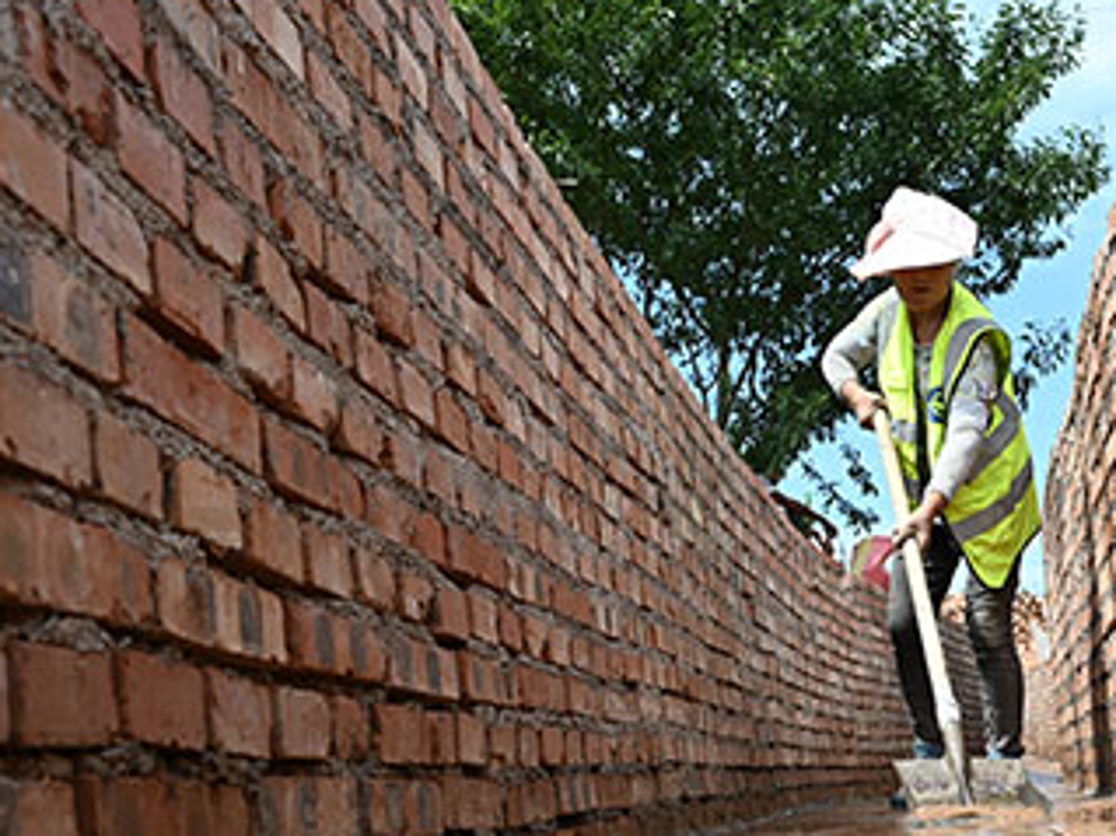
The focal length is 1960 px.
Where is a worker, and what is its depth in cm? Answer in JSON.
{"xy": [942, 449], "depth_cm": 454.2}
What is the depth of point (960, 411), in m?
4.484
